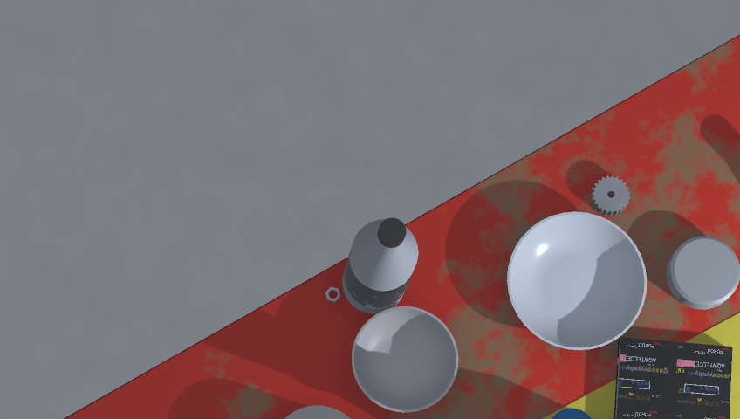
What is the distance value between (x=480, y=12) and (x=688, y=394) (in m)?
0.98

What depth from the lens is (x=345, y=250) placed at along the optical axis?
371.0 centimetres

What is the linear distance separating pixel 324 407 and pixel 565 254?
355 millimetres

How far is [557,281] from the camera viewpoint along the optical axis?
3039 millimetres

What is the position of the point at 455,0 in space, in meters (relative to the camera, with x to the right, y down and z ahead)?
(0.128, -0.315, 3.803)

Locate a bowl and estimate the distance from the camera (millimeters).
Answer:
(405,359), 3007 millimeters

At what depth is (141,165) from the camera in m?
3.72

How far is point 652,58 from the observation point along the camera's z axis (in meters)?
3.80

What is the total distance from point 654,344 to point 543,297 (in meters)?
0.14

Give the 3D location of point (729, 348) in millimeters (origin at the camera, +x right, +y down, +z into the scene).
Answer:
(429, 166, 3015)

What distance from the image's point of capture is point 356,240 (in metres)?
2.84

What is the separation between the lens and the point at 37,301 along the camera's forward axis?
12.023 ft

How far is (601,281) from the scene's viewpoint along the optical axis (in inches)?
119.78

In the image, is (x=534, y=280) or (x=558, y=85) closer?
(x=534, y=280)

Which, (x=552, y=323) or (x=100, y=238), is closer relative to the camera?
(x=552, y=323)

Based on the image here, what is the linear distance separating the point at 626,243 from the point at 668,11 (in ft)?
2.88

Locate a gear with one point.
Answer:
(605, 200)

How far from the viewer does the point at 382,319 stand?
117.90 inches
